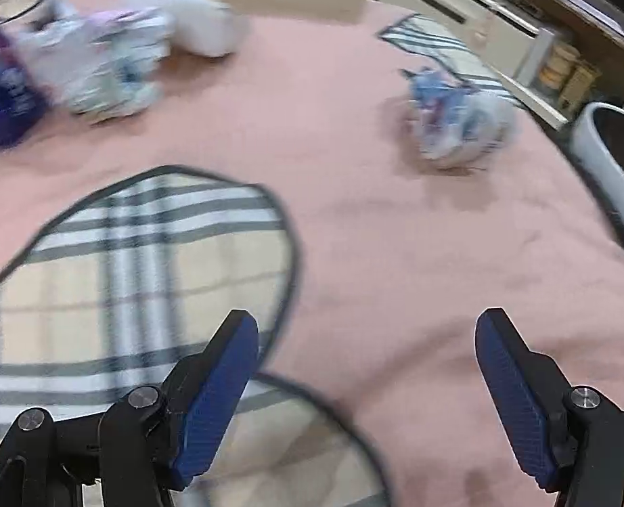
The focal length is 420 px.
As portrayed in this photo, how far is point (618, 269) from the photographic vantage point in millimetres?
215

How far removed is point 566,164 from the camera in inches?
10.30

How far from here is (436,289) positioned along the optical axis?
0.18 m

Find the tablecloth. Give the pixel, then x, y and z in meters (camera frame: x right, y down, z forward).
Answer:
[383,238], at (0.033, -0.007, 0.193)

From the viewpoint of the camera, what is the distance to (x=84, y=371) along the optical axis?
13.1cm

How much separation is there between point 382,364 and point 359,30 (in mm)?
279

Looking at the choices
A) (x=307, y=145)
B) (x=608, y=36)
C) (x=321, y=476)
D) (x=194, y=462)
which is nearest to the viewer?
(x=194, y=462)

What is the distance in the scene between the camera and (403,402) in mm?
149

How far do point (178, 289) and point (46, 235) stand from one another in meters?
0.07

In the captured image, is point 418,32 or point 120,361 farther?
point 418,32

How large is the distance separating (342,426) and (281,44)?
0.833ft

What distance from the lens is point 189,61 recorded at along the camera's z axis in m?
0.24

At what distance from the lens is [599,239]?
227 mm

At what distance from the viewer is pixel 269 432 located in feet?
0.44

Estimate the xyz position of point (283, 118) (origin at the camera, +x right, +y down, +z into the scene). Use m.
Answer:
(-0.017, -0.076, 0.228)

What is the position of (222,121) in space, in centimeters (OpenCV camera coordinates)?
(-5.0, -7.0, 21.6)

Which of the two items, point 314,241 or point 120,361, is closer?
point 120,361

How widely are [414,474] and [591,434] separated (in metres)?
0.09
